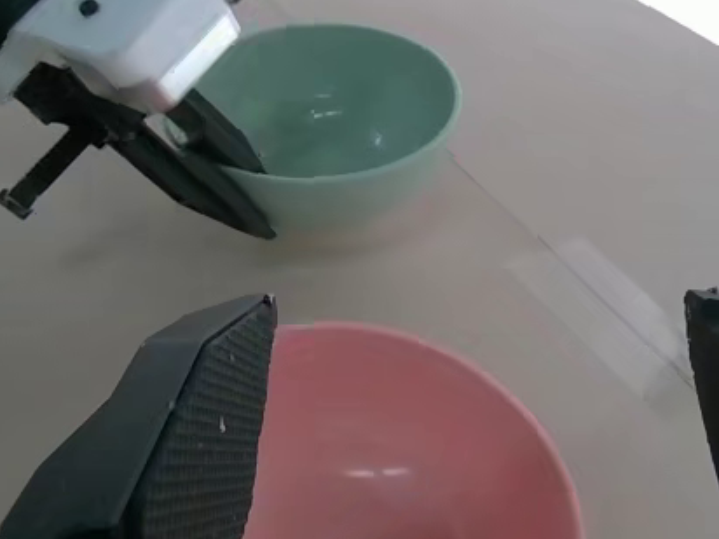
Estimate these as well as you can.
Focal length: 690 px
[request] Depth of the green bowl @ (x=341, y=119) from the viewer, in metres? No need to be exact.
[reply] 0.39 m
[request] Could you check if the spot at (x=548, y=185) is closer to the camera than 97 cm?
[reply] yes
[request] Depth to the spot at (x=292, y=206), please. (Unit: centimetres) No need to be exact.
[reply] 31 cm
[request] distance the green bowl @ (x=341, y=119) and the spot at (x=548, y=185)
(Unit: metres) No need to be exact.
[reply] 0.13 m
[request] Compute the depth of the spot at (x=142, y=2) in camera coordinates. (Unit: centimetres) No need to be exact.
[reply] 21 cm
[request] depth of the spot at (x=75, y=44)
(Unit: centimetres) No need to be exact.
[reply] 21 cm
